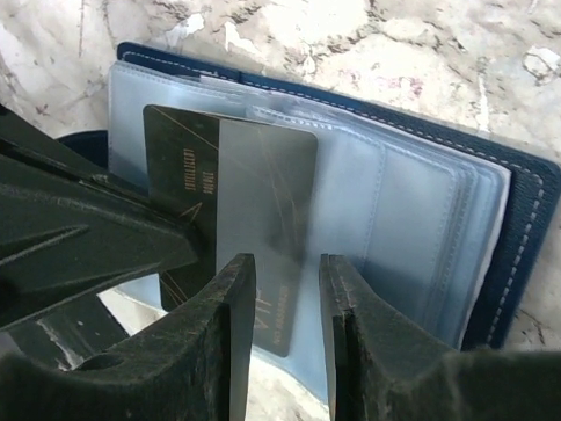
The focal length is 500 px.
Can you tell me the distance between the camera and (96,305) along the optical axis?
29.1 cm

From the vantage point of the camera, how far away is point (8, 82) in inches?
11.61

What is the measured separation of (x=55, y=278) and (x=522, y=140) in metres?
0.15

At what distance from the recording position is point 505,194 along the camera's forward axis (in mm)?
114

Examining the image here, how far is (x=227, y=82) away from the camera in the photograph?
0.17 meters

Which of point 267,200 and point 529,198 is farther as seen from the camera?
point 267,200

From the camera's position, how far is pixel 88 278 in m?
0.17

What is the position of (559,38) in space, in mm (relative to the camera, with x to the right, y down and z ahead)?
(62, -38, 106)

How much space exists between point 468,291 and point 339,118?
58mm

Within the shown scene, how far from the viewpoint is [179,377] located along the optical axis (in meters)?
0.07

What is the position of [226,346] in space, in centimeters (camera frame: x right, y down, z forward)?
(-1.0, 2.6, 9.6)

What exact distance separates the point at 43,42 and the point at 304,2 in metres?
0.17

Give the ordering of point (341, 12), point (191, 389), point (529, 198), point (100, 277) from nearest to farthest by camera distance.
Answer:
point (191, 389), point (529, 198), point (341, 12), point (100, 277)

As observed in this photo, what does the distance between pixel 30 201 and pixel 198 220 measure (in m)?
0.05

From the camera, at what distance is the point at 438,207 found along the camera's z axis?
12.4 cm

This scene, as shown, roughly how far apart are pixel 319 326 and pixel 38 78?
0.20 m

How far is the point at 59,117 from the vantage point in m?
0.27

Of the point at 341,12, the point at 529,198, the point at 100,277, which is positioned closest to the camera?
the point at 529,198

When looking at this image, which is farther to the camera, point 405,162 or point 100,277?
point 100,277

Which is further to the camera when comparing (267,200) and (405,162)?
(267,200)

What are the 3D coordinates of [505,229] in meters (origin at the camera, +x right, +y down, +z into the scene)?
(0.055, 0.005, 0.118)

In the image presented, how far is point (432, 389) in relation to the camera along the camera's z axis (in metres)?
0.04

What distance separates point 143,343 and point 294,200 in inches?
3.02
